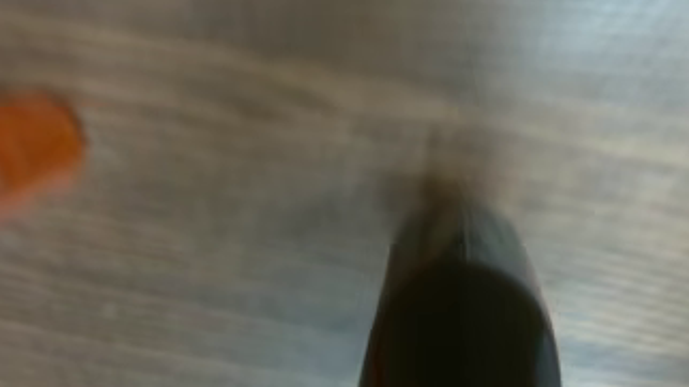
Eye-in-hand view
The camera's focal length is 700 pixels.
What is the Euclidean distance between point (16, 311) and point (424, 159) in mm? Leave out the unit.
135

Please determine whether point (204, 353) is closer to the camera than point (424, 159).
No

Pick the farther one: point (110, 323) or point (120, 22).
point (110, 323)

